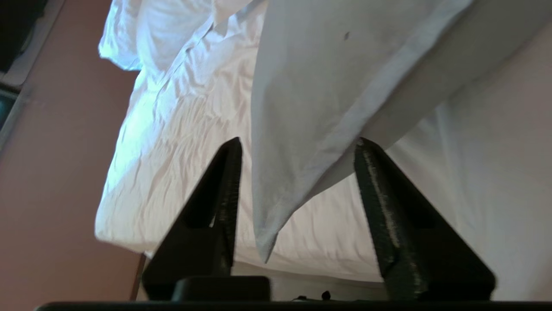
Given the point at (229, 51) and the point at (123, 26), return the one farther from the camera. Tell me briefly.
The point at (123, 26) is deeper.
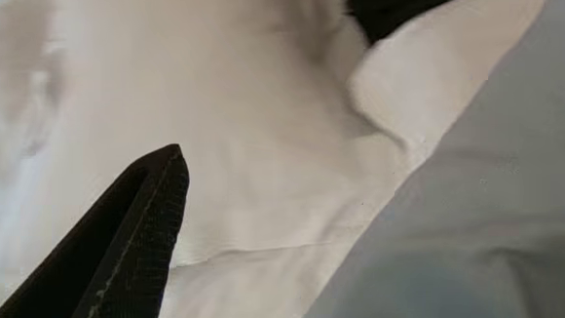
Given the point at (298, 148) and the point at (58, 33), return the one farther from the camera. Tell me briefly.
The point at (58, 33) is deeper.
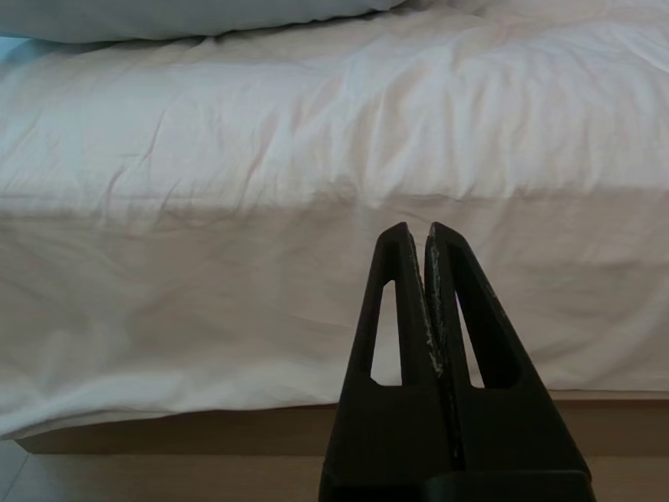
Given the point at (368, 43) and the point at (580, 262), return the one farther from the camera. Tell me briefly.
The point at (368, 43) is deeper.
